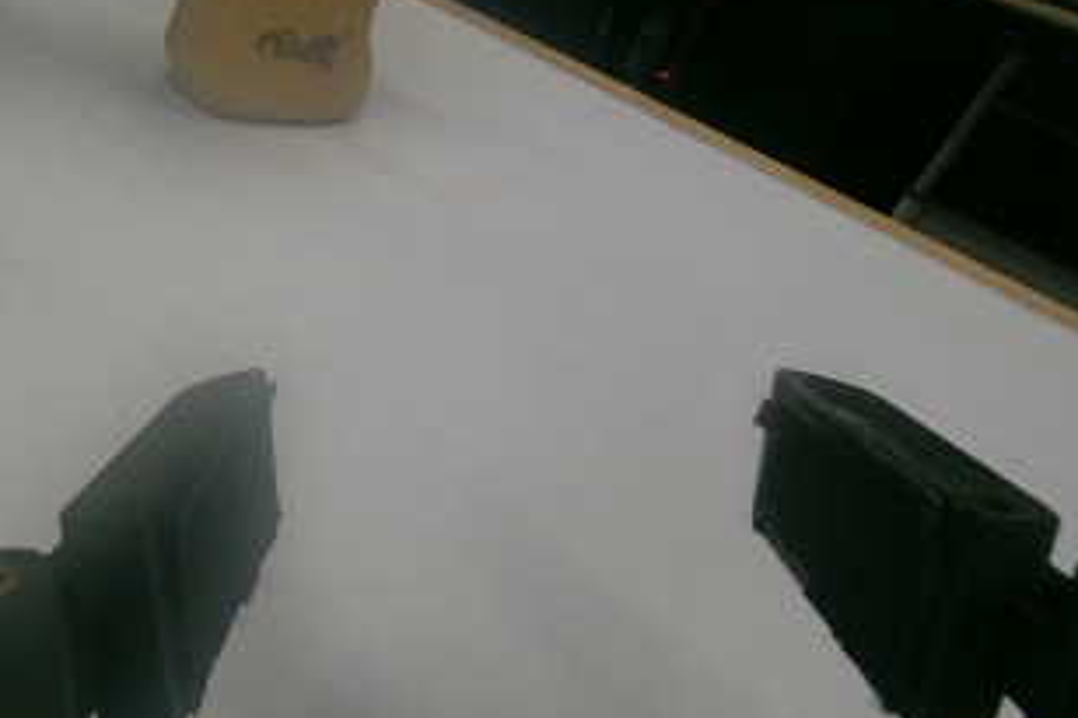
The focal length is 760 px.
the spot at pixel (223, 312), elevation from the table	0 cm
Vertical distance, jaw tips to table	6 cm
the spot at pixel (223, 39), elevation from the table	3 cm
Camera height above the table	13 cm
